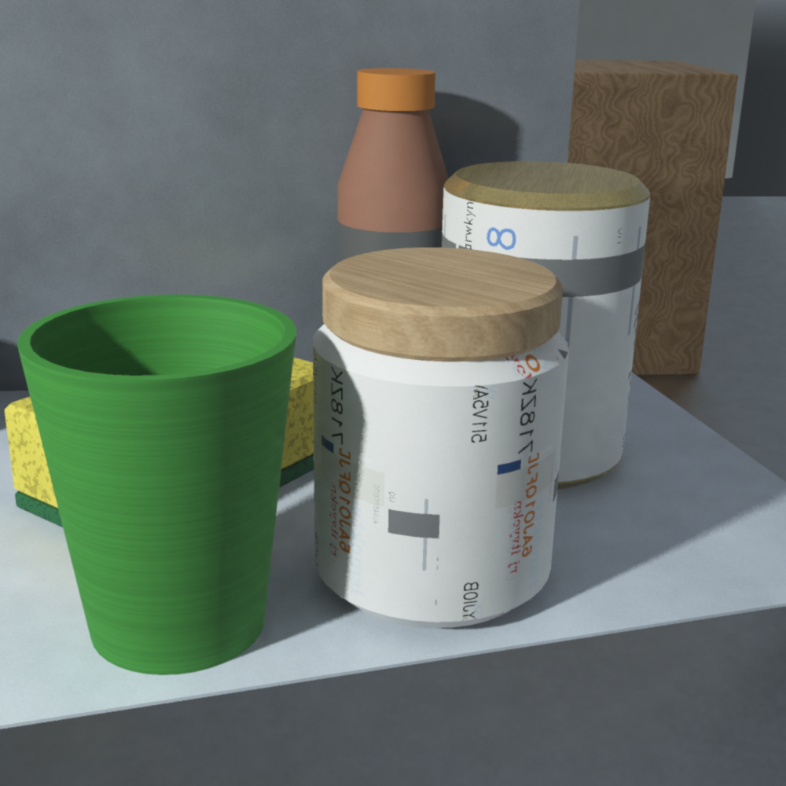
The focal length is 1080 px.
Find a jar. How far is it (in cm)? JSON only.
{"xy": [437, 432], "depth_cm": 28.5}
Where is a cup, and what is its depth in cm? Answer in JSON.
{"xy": [165, 468], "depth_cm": 26.1}
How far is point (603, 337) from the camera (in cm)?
38.0
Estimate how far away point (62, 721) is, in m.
1.50
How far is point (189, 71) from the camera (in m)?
0.44
